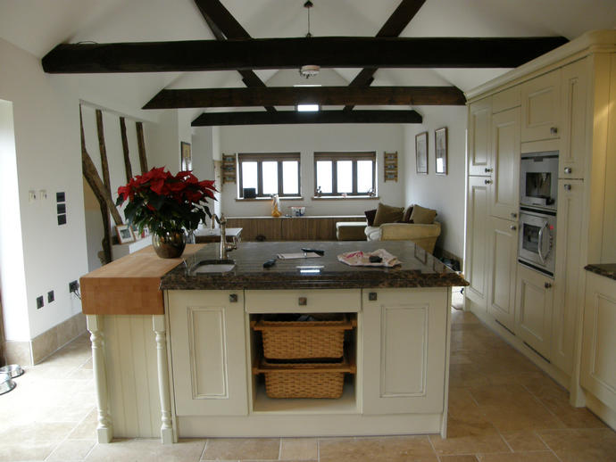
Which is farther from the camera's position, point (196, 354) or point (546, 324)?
point (546, 324)

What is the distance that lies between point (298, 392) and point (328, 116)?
5.99 metres

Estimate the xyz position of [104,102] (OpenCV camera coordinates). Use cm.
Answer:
(-210, -133, 478)

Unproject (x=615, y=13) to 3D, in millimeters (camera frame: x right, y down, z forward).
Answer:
(2004, -1417, 3016)

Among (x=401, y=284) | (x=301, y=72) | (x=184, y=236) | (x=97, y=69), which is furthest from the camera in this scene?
(x=301, y=72)

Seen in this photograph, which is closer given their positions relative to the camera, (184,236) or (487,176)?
(184,236)

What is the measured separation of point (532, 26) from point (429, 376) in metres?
2.95

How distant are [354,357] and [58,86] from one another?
3205 mm

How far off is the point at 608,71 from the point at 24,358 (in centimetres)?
419

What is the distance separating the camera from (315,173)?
938 centimetres

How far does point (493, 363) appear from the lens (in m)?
3.34

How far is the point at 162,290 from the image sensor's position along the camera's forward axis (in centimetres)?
226

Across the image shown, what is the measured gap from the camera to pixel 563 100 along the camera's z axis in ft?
8.89

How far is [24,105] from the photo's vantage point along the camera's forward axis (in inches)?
130

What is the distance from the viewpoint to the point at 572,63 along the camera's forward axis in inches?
104

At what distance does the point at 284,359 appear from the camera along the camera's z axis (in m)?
2.41

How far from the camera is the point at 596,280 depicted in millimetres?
2469

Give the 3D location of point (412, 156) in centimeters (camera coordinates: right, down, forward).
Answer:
(197, -140, 869)

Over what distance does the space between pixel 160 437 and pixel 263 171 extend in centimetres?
738

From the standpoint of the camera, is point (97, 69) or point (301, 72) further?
point (301, 72)

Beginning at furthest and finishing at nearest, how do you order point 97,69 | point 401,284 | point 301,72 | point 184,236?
point 301,72 > point 97,69 > point 184,236 > point 401,284

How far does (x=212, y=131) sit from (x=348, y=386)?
22.5 ft

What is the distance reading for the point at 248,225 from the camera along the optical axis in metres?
8.92
